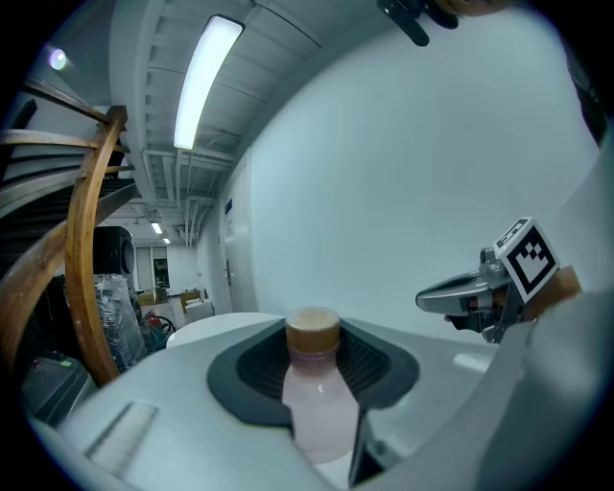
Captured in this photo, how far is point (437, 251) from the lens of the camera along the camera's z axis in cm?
31.4

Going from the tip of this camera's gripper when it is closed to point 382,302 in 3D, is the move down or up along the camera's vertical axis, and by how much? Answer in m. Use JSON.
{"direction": "down", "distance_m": 0.126}

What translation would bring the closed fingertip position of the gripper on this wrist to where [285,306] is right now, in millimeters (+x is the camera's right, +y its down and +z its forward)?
(-150, 284, 684)

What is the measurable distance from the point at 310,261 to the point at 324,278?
104 mm

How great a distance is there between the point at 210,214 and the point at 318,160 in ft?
8.38

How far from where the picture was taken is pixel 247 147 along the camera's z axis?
1132 millimetres

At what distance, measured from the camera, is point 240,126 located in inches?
44.38

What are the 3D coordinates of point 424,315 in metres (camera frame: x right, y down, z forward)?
(0.331, 0.195, 0.334)

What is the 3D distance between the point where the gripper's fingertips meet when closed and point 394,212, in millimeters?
407

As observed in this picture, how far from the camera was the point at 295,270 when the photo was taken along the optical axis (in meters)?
0.72

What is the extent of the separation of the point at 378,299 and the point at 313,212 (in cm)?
42.8

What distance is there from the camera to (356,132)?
1.458 feet

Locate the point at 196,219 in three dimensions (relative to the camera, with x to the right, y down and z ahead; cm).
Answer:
(-236.3, -59.7, 253.0)

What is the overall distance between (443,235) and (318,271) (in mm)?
468

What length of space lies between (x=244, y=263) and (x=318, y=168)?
980 millimetres

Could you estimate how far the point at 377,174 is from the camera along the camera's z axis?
417 millimetres

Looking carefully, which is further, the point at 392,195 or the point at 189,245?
the point at 189,245

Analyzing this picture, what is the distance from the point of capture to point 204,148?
1.09 m

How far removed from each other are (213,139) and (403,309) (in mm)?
1976

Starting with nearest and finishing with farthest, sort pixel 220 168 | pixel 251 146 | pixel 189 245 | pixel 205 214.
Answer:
pixel 251 146, pixel 220 168, pixel 205 214, pixel 189 245

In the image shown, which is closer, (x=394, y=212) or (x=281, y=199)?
(x=394, y=212)

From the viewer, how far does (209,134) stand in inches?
43.38

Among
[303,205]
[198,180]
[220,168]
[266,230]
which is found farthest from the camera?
[198,180]

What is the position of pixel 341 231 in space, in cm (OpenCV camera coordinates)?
(11.5, -6.0, 53.0)

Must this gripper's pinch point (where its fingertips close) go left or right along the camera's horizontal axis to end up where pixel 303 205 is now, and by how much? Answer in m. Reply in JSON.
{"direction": "left", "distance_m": 0.038}

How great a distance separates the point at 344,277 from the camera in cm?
52.7

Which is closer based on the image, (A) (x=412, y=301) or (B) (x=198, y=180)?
(A) (x=412, y=301)
